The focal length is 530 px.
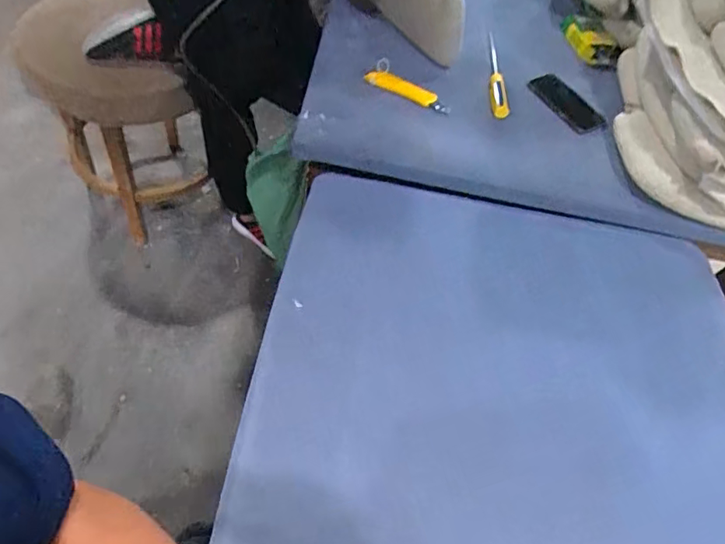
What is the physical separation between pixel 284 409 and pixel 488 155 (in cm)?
56.3

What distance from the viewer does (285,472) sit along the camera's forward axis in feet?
2.114

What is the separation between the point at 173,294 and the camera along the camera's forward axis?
64.59 inches

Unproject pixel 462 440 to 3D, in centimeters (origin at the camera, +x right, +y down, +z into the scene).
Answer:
(13.2, 22.3, 70.6)

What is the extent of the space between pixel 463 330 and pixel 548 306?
140 millimetres

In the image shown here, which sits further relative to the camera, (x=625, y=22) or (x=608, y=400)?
(x=625, y=22)

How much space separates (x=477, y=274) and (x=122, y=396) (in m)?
1.068

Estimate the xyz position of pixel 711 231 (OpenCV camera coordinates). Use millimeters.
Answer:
(612, -70, 937)

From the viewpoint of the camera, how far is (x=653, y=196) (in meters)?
0.928

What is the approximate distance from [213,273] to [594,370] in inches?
49.14

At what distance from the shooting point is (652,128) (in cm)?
93.9

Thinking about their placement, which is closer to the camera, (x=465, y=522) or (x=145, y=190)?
(x=465, y=522)

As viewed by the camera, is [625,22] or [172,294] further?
[172,294]

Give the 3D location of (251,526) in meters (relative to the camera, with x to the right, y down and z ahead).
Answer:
(-0.125, 0.287, 0.602)

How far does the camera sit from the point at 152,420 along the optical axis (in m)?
1.395

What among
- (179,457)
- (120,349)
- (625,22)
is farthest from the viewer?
(120,349)

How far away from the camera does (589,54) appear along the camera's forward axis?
110.7 cm

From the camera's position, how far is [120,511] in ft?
1.029

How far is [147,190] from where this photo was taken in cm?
159.0

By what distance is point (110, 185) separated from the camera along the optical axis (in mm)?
1651

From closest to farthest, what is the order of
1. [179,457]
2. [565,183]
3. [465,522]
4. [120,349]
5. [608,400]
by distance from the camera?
[465,522]
[608,400]
[565,183]
[179,457]
[120,349]

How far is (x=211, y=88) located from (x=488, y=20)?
2.630 ft

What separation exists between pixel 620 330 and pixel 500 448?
26.6 cm
